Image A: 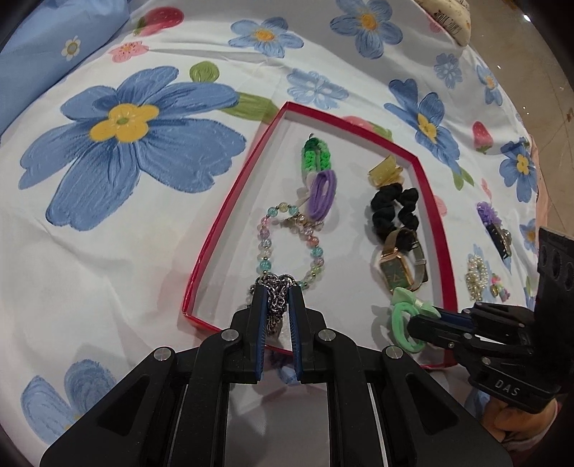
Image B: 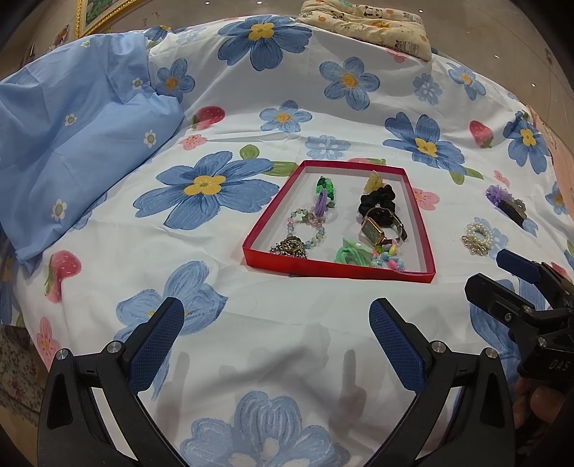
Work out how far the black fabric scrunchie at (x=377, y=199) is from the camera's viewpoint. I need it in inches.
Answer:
12.3 inches
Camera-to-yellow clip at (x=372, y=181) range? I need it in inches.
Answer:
13.6 inches
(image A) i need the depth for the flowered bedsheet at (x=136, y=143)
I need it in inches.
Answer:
6.8 inches
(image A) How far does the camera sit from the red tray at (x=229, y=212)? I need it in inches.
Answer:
6.3 inches
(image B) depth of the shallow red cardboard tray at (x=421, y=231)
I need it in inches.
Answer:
9.4 inches
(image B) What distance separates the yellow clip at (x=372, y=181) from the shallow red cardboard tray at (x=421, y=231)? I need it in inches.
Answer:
5.5 inches
